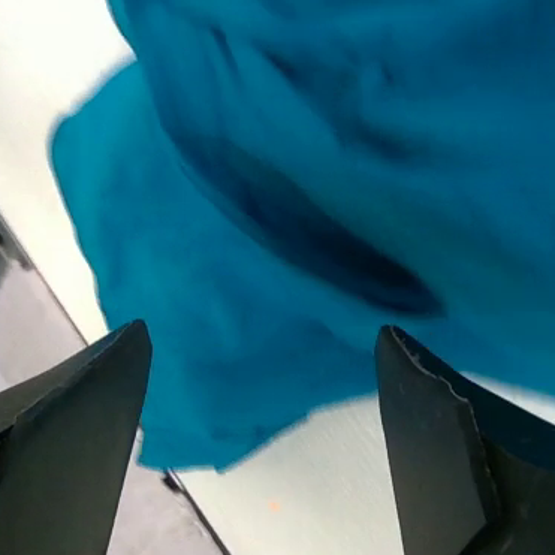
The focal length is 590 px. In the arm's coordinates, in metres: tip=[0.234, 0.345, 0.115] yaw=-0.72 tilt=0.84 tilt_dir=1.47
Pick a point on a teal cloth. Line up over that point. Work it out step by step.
Teal cloth: at (470, 127)
Going straight down, the gripper lands at: (359, 288)
Error right in the picture ≈ 0.039 m
Error up in the picture ≈ 0.053 m
Picture right, in the arm's axes = (cos(yaw), sin(yaw)) = (cos(-0.72), sin(-0.72)) = (0.752, -0.659)
Picture up, in the arm's axes = (-sin(yaw), cos(yaw)) = (0.659, 0.752)
Move = error right × picture right + error up × picture up = 0.039 × (0.752, -0.659) + 0.053 × (0.659, 0.752) = (0.064, 0.014) m
Target = tip + move = (0.234, 0.345) + (0.064, 0.014) = (0.298, 0.359) m
Length of the move = √(0.064² + 0.014²) = 0.066 m
Lined up before the move (within 0.02 m)? 0.066 ≥ 0.02, so no
